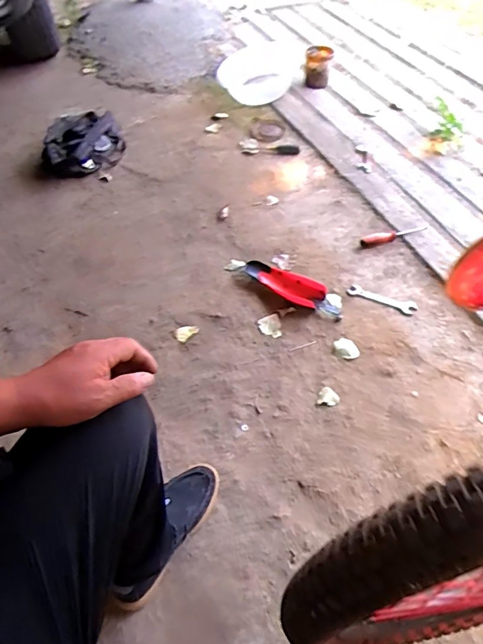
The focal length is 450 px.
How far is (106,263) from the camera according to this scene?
1.315 metres

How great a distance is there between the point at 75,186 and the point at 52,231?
23.4 centimetres

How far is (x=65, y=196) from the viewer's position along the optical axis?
4.913 ft

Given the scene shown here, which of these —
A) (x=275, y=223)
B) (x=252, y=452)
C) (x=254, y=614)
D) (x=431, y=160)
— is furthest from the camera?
(x=431, y=160)

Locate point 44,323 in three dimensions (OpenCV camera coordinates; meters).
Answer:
(-0.511, 0.004, 1.171)

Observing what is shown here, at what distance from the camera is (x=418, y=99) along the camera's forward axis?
1.767 m

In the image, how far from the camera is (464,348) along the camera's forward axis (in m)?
1.103

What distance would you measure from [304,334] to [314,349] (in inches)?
2.31

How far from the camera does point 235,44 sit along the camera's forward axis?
2092 mm

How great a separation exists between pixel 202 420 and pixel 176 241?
610mm

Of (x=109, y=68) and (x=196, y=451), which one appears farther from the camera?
(x=109, y=68)

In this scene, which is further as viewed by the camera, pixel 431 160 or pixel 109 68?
pixel 109 68

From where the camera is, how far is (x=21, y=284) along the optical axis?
1251mm

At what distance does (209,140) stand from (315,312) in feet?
2.958

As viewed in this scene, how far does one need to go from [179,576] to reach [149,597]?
5.9cm

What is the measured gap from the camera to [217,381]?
3.455 feet

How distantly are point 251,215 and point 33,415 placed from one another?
108.8 cm

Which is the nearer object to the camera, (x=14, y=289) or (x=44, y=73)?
(x=14, y=289)

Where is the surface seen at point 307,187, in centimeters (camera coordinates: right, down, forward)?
(21.6, -44.3, 148.8)

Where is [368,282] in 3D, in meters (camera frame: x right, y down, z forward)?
(0.348, -0.107, 1.237)

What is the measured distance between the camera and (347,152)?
60.92 inches

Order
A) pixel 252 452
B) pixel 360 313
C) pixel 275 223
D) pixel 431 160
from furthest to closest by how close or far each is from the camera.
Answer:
pixel 431 160
pixel 275 223
pixel 360 313
pixel 252 452

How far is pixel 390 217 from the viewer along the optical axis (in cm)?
135.6
